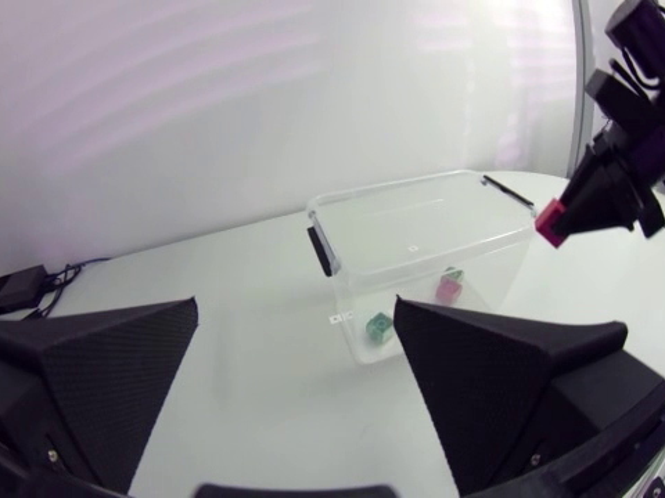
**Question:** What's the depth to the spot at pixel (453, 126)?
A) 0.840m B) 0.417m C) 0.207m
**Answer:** A)

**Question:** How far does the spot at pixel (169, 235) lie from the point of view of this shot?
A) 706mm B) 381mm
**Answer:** A)

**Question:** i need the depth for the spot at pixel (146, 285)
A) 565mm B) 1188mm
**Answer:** A)

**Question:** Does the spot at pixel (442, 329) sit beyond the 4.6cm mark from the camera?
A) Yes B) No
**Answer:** A)

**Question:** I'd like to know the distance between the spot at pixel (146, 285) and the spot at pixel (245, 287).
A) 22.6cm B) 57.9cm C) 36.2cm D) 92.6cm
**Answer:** A)

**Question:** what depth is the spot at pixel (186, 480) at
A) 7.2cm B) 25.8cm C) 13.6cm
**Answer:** B)

